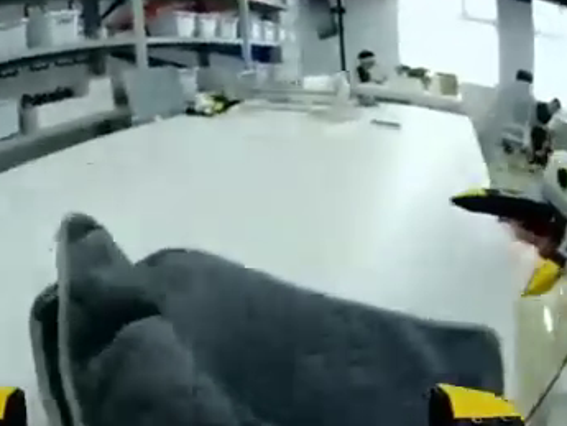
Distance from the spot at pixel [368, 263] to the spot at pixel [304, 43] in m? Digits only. 5.717
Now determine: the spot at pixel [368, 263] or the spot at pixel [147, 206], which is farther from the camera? spot at pixel [147, 206]
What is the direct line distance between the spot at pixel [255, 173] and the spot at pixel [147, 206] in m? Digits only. 0.227
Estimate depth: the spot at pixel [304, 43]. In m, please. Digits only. 5.328
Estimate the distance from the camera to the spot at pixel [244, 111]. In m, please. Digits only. 1.460
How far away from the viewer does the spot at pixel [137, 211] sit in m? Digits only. 0.507
